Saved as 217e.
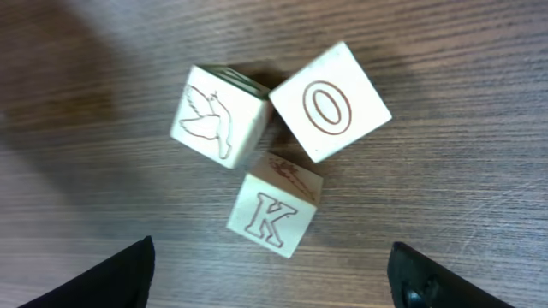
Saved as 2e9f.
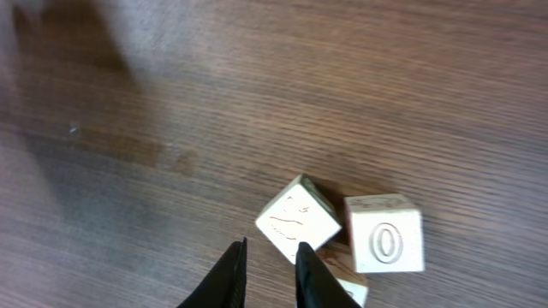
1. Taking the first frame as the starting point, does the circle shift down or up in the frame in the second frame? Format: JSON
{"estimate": "down"}
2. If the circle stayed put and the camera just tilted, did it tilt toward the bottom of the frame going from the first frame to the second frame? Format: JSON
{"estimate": "no"}
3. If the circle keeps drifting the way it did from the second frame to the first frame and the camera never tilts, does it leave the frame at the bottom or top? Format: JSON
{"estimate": "top"}
